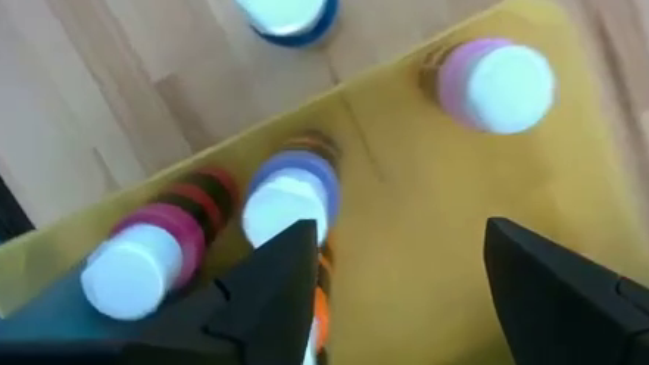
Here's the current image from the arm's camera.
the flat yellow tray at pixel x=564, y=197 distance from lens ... 0.251 meters.
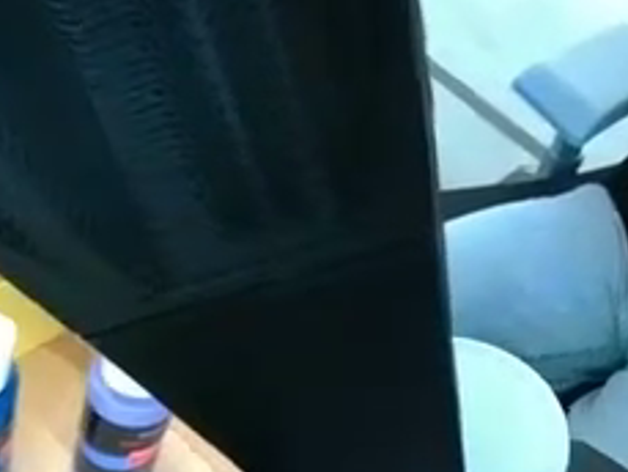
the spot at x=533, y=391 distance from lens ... 0.097 meters.
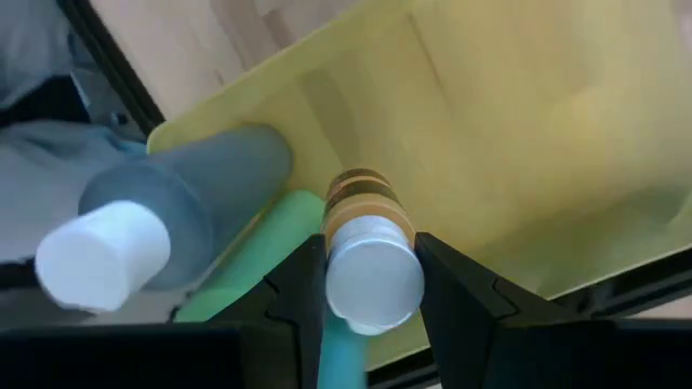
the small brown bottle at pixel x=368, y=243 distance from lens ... 0.092 meters.
